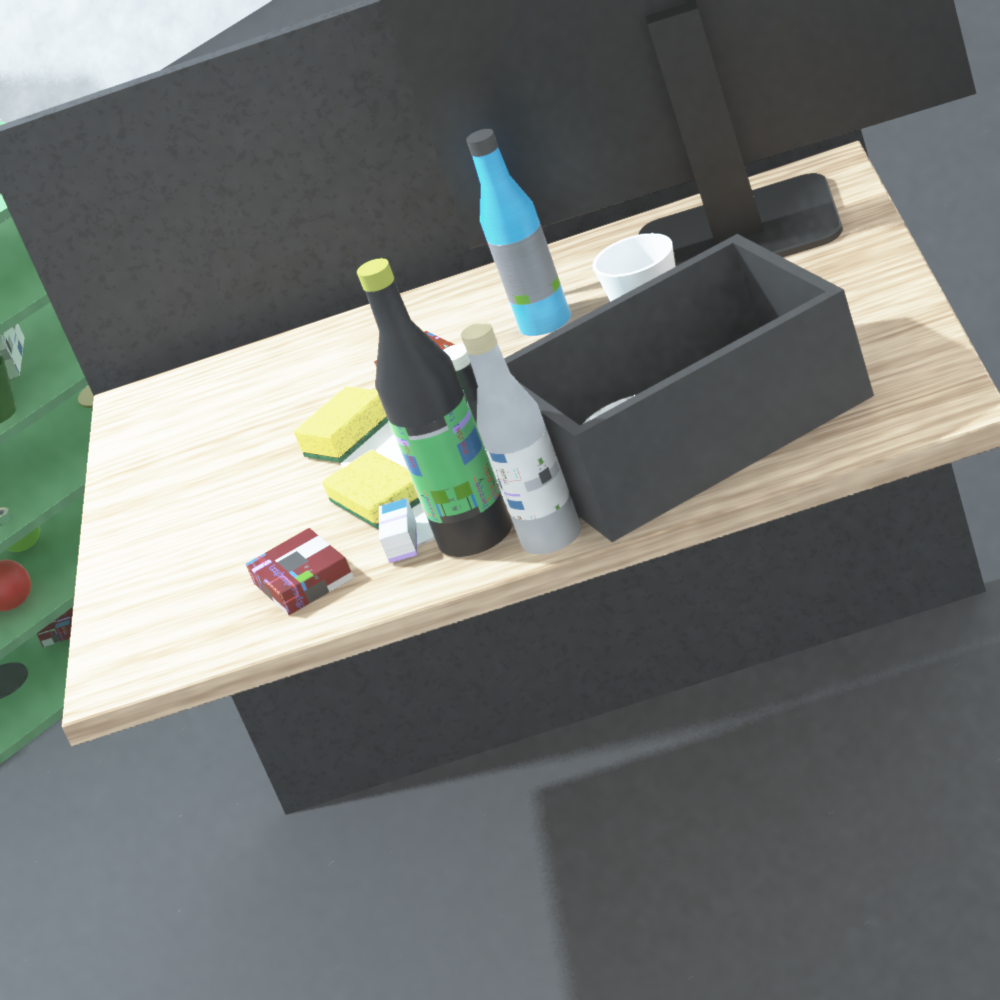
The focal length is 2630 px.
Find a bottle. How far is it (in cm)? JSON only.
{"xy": [519, 449], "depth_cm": 242.9}
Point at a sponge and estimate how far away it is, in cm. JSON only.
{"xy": [341, 425], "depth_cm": 275.6}
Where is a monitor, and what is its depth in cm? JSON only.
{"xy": [671, 100], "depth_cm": 280.3}
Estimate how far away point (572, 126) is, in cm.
284.3
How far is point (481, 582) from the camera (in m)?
2.482
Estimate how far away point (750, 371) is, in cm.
246.3
